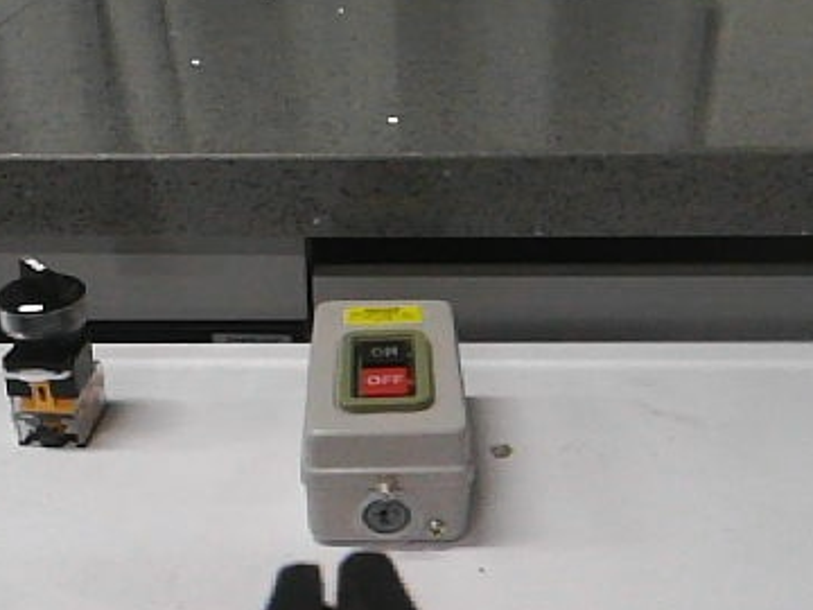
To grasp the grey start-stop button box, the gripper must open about 5.5 cm.
